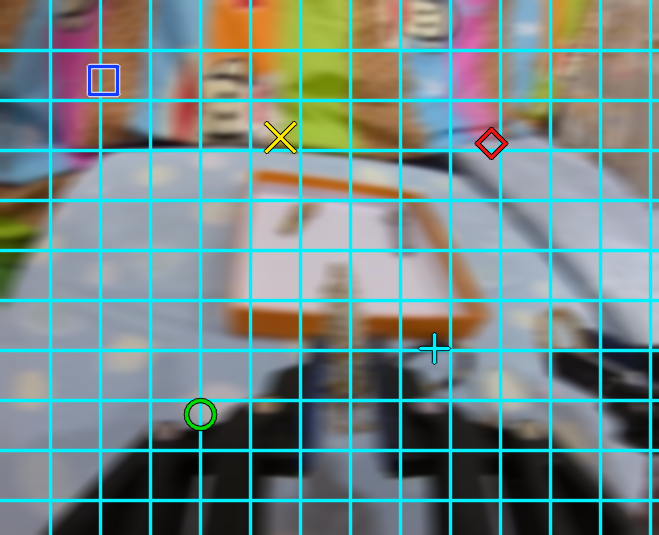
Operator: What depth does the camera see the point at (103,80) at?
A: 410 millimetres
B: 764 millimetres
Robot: A
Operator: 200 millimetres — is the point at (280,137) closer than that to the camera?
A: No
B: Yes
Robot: A
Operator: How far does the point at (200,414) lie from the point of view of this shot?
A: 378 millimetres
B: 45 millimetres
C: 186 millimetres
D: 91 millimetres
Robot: C
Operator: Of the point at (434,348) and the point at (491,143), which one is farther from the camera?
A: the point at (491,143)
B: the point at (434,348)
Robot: A
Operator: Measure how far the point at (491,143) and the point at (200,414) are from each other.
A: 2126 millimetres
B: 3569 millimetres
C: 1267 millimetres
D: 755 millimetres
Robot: D
